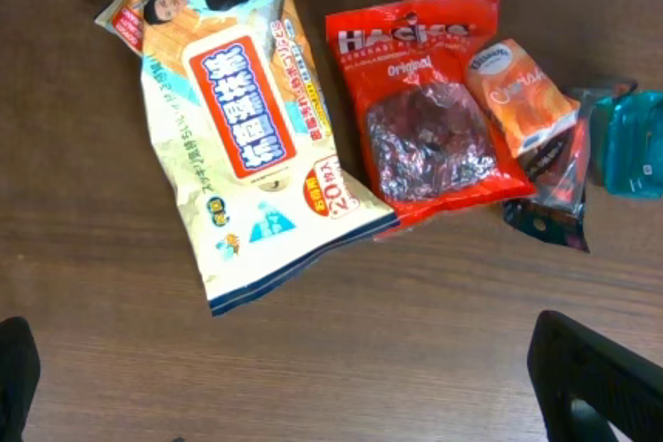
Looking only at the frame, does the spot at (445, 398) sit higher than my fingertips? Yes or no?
no
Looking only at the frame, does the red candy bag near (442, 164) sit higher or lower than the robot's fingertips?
higher
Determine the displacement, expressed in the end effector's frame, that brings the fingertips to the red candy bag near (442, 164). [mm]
right by 102 mm, then down by 72 mm, then forward by 223 mm
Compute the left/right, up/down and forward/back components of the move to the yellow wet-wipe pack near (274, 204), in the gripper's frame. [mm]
left by 8 mm, then down by 96 mm, then forward by 213 mm
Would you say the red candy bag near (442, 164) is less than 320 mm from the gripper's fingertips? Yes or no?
yes
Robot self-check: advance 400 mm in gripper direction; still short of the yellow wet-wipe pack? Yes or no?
no
